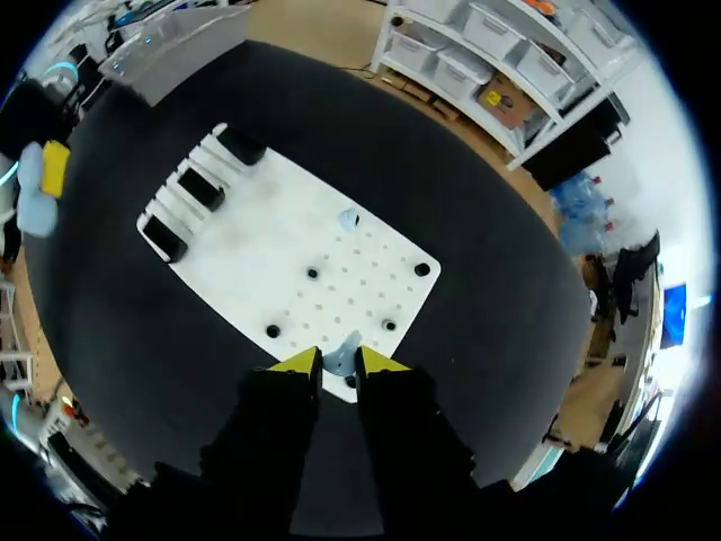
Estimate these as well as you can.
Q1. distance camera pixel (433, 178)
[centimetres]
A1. 24.5

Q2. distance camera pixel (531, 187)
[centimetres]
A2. 122.3

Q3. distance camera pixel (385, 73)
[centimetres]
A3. 123.1

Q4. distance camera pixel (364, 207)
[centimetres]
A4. 22.8

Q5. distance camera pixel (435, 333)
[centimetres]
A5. 21.6

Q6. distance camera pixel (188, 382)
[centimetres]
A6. 17.7

